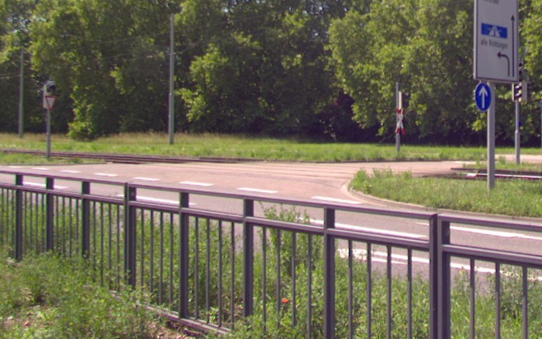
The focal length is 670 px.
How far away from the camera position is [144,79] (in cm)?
6786

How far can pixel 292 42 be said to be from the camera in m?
63.9

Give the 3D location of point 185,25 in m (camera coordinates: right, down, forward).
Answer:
(-8.33, -13.93, 68.36)

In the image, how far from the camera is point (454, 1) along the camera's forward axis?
4551 cm

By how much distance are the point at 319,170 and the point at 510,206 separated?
1432 cm

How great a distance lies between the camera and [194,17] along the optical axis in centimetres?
6834

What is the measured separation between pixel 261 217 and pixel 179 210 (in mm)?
2302

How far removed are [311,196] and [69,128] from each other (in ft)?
213

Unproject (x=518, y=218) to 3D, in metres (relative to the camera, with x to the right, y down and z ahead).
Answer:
(4.40, 0.89, 11.56)

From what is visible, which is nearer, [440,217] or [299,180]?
[440,217]

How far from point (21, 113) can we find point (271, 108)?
92.8 feet

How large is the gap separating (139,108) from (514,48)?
60329 millimetres

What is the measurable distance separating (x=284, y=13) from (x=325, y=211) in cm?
5878

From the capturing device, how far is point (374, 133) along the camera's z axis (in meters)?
65.7

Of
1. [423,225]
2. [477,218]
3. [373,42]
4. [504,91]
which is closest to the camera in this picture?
[423,225]

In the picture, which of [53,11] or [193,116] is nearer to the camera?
[193,116]

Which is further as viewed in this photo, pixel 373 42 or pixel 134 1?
pixel 134 1

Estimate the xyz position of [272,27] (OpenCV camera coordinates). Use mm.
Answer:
(173, -14611, 71638)

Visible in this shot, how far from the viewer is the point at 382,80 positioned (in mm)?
50522

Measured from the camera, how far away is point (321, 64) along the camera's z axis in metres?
62.6

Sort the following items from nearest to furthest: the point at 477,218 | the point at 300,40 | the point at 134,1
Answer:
the point at 477,218 → the point at 300,40 → the point at 134,1

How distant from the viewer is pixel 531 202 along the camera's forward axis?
38.6ft

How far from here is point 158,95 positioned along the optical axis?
68.2 metres
